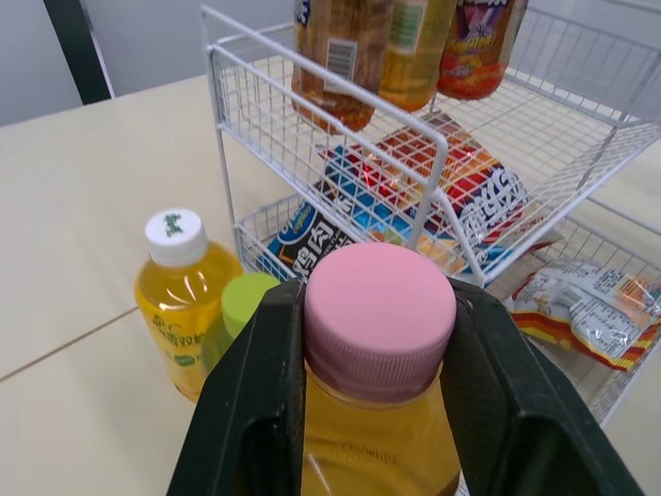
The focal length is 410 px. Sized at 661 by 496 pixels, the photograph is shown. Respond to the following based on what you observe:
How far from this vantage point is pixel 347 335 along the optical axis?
0.074 metres

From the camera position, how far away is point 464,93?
32.6cm

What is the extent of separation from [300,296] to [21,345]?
334mm

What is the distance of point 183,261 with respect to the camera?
0.692 feet

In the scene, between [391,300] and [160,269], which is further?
[160,269]

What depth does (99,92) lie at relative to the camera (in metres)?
0.702

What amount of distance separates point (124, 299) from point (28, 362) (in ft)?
0.261

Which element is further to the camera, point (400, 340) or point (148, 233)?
point (148, 233)

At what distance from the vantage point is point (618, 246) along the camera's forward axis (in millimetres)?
418

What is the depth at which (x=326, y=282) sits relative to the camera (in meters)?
0.084

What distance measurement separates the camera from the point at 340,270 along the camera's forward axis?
0.087 m

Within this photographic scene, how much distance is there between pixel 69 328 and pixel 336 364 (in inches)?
13.00

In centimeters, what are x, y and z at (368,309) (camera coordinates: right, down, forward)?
(0.7, 1.2, 7.8)

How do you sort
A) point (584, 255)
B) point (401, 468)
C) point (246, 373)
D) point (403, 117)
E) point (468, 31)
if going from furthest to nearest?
point (584, 255) > point (468, 31) > point (403, 117) > point (401, 468) > point (246, 373)

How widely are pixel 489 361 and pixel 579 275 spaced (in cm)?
32.5

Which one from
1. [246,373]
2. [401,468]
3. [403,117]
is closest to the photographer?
[246,373]

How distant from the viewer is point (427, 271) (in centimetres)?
8.7

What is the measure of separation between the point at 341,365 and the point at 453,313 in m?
0.024

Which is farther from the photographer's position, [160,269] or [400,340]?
[160,269]

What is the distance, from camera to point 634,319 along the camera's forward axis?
0.306 m

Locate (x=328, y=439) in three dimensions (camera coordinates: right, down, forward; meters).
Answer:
(-0.001, 0.042, 0.088)

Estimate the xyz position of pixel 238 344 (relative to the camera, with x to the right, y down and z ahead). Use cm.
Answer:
(-1.6, 1.6, 6.9)

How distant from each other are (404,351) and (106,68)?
0.844m
